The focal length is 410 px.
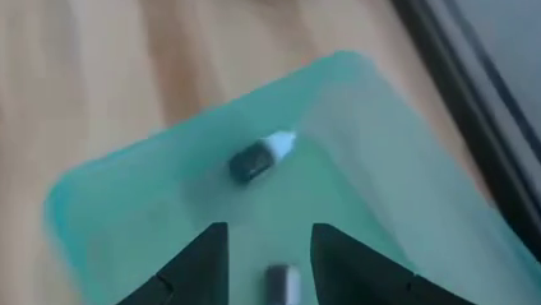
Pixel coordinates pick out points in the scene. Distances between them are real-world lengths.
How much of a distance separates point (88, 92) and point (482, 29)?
2093 mm

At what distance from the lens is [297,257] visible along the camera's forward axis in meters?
0.24

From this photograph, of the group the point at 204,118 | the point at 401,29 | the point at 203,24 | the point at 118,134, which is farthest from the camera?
the point at 401,29

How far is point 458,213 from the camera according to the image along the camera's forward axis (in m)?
0.29

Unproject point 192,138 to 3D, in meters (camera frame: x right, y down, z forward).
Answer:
(-0.038, -0.007, 0.195)

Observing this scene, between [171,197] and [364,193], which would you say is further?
[364,193]

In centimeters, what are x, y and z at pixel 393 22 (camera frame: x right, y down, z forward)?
(10.6, -11.3, 37.5)

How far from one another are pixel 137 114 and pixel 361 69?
13.5 cm

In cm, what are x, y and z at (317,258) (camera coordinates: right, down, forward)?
(1.1, 2.5, 9.9)

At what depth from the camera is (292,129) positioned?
0.878ft

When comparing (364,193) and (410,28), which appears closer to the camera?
(364,193)

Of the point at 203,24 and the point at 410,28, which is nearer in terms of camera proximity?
the point at 203,24

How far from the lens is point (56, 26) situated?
0.26 m

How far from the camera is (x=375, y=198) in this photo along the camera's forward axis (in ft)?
0.91

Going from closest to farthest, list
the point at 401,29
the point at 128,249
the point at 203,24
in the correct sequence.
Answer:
the point at 128,249 → the point at 203,24 → the point at 401,29

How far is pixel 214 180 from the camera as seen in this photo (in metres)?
0.24

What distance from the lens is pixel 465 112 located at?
1.104ft

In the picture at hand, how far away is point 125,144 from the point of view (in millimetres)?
238

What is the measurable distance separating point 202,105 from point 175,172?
0.07m

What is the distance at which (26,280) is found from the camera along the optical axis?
187mm

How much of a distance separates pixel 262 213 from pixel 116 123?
0.336ft

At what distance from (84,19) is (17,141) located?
0.10 meters

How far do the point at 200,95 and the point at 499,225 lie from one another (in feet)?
0.72
